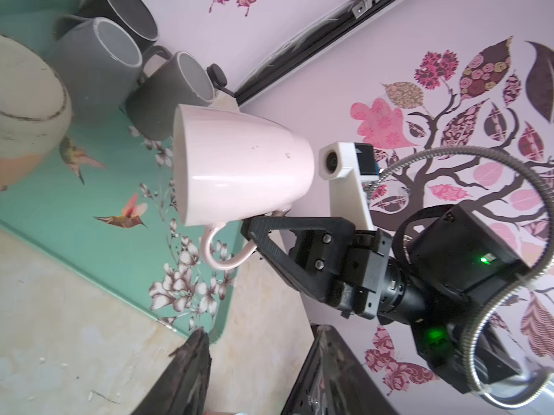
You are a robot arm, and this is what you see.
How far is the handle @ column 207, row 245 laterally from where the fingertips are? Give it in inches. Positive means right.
-1.6
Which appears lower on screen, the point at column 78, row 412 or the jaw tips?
the point at column 78, row 412
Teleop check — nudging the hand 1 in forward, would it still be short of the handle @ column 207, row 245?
yes
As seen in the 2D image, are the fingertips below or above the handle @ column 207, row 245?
below
